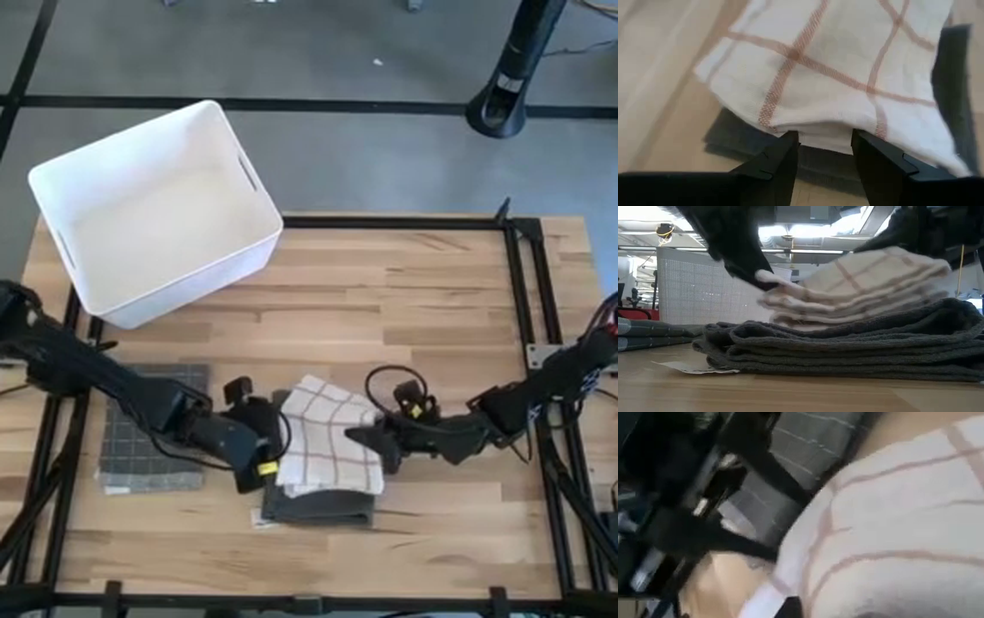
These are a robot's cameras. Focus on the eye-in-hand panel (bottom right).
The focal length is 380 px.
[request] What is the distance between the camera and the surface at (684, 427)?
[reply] 8.6 in.
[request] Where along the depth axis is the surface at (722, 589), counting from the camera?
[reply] 18.3 in.
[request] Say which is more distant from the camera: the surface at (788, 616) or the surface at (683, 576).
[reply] The surface at (683, 576).
